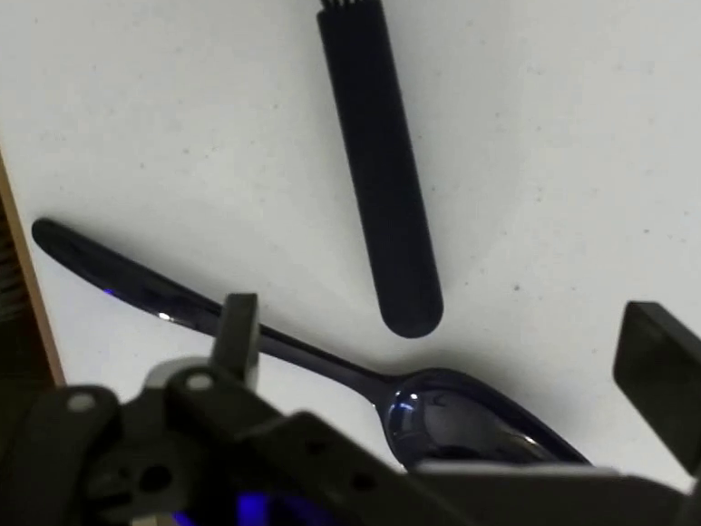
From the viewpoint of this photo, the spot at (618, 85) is 226 mm away.
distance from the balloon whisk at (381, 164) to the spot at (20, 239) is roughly 180 mm
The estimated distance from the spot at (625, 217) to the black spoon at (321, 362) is 130 mm.
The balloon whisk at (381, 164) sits 229 mm from the camera.
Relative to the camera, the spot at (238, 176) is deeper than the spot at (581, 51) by 36 mm.
